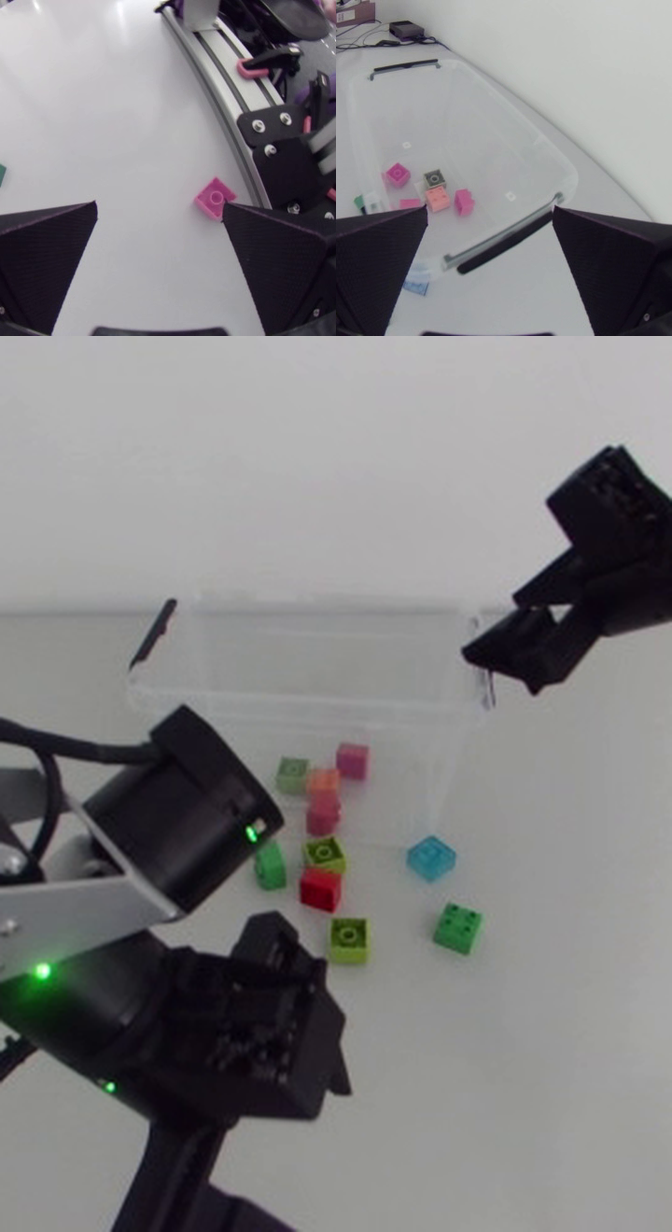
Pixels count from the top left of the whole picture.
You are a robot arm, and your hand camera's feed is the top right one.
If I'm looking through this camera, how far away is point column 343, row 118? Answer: Roughly 39.7 cm.
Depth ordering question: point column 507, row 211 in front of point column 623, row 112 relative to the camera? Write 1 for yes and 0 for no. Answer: 1
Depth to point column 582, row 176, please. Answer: About 47.3 cm from the camera.
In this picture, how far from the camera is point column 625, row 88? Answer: Maybe 39.8 cm.
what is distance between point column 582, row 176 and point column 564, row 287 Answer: Looks like 26.0 cm.
